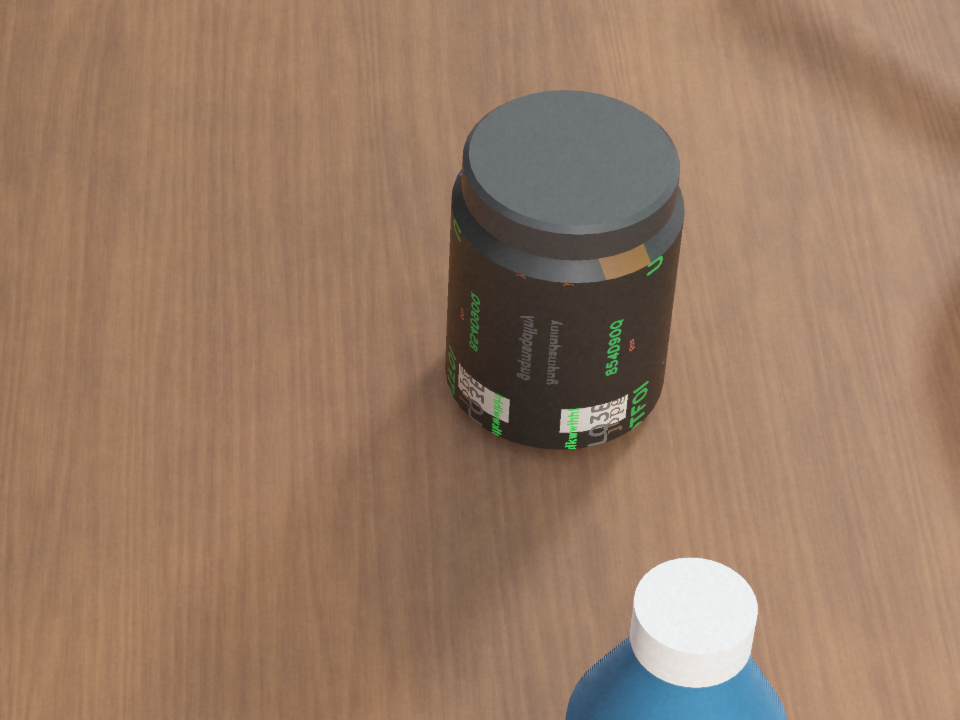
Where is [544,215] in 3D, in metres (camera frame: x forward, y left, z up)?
(0.812, -0.020, 0.045)

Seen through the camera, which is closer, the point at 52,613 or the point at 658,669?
the point at 658,669

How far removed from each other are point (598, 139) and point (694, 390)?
0.112 meters

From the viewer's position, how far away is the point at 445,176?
3.215 feet

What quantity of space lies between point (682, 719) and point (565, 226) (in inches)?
8.61

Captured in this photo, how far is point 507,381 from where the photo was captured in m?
0.858

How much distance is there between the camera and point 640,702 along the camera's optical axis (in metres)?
0.638

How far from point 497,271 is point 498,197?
25 millimetres

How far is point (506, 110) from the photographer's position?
0.847 metres

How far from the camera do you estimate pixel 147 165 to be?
97.8 cm

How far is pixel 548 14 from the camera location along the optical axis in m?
1.052

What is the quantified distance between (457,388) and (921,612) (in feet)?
0.566

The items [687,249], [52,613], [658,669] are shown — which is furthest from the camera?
[687,249]

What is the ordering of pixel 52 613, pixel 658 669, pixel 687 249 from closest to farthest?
pixel 658 669 < pixel 52 613 < pixel 687 249

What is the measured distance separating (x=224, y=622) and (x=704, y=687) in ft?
0.778

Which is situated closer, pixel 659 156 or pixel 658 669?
pixel 658 669

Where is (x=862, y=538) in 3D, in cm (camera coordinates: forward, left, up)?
(86.0, -12.7, -5.9)

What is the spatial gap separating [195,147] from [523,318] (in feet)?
0.675

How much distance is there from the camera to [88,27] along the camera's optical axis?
1035mm

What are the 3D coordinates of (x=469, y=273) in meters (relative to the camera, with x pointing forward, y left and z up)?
(0.840, 0.003, 0.028)

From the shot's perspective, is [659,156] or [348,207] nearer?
[659,156]

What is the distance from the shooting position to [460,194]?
843 mm

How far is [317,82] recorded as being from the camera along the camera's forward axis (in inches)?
40.01
